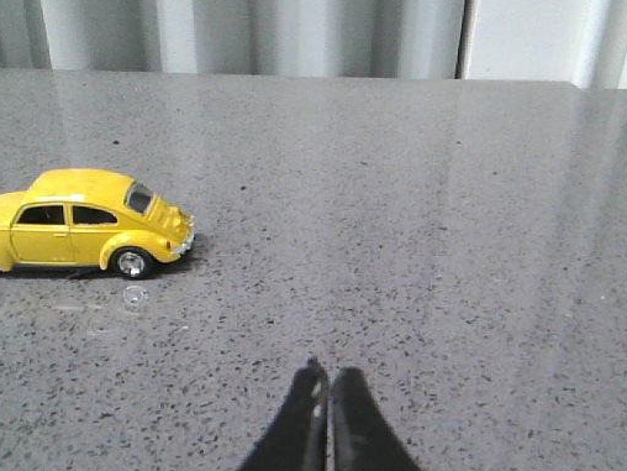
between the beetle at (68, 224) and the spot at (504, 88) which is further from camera spot at (504, 88)
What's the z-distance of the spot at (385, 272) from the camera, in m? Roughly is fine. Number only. 0.29
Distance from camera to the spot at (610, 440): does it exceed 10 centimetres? Yes.
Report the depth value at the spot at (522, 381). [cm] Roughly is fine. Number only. 23
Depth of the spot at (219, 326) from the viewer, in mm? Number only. 252
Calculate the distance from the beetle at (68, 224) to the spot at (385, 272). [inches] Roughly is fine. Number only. 6
